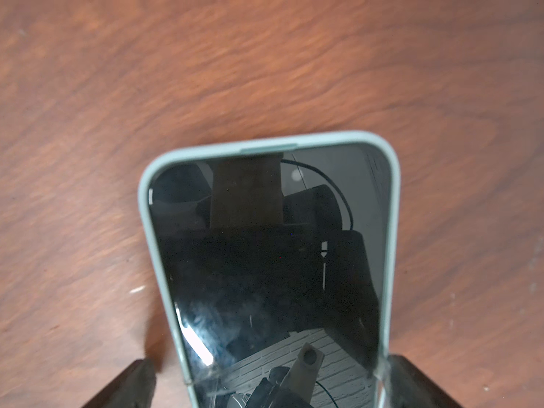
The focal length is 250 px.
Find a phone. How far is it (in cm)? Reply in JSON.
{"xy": [270, 218], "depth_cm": 8.0}
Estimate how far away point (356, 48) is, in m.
0.07
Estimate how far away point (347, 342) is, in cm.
9.6
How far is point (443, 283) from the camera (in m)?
0.10
